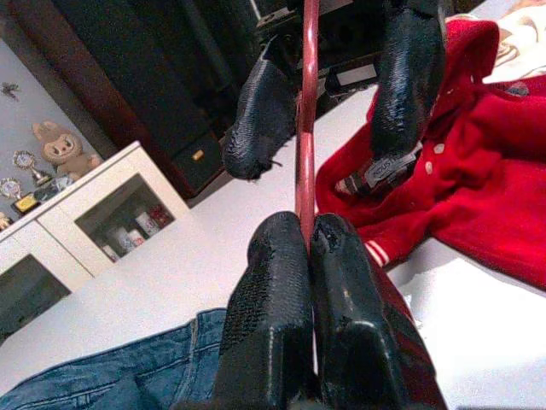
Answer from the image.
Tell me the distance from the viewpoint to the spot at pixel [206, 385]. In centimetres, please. 27.6 cm.
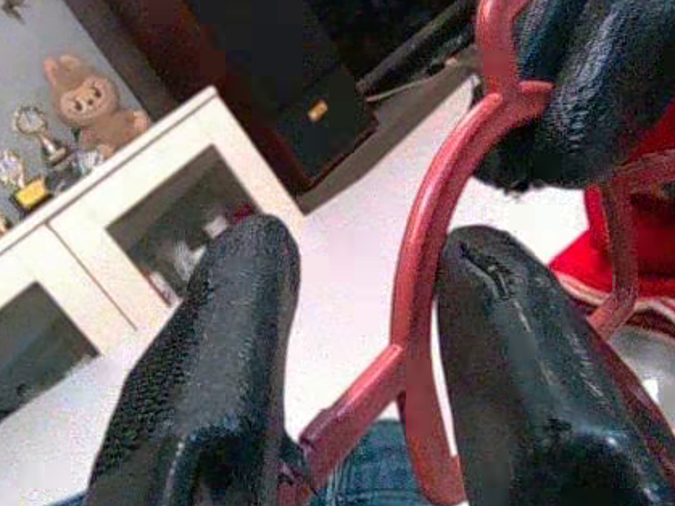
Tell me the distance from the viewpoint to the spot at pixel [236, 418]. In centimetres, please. 6.2 cm.
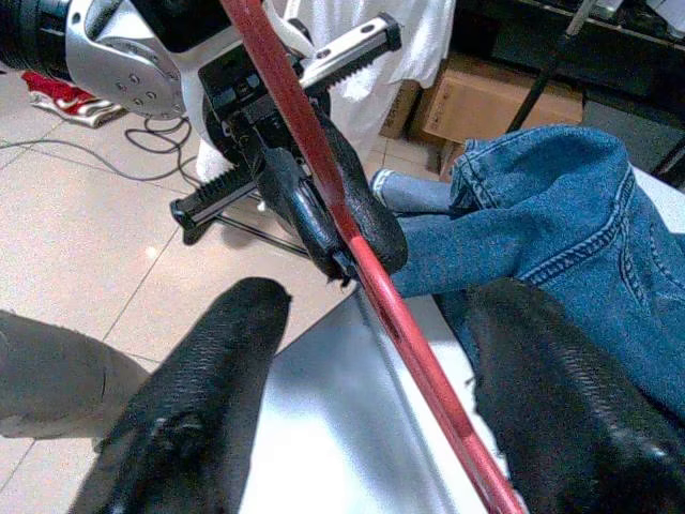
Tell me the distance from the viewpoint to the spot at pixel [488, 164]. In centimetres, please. 30.2 cm.
